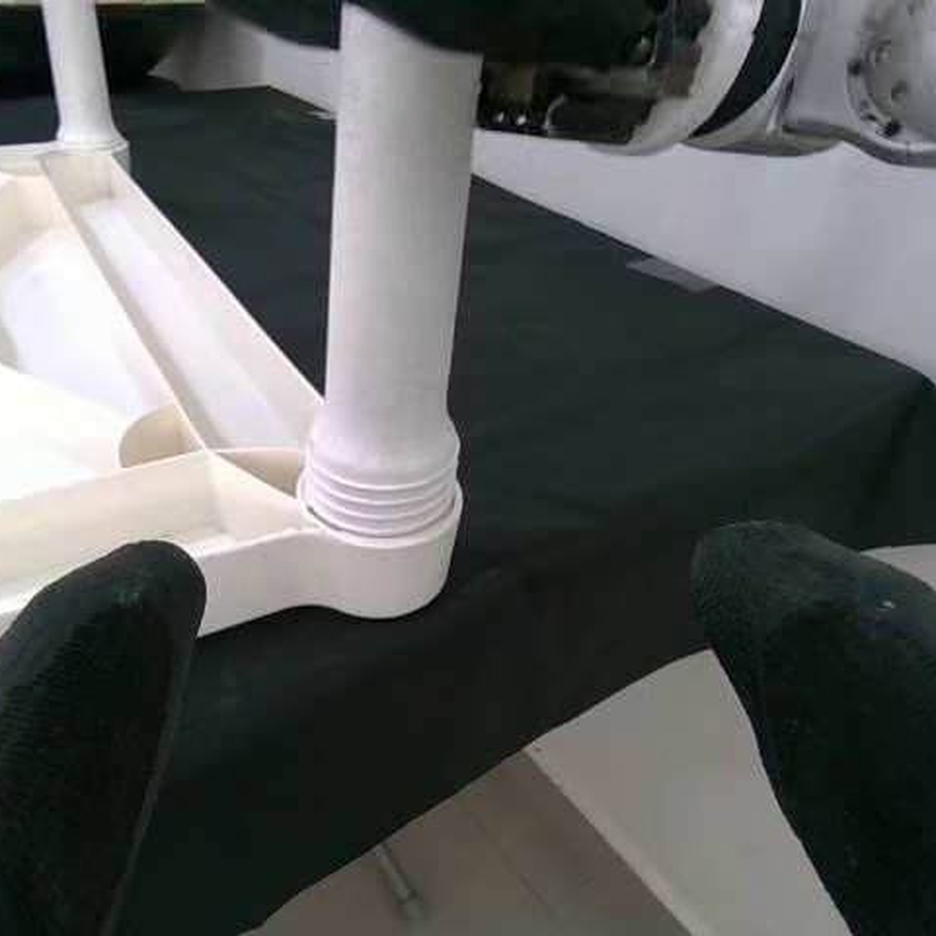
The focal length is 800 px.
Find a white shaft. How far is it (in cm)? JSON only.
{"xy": [381, 472], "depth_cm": 25.9}
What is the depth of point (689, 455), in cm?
39.3
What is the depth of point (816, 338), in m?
0.518
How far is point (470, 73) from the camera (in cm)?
19.9
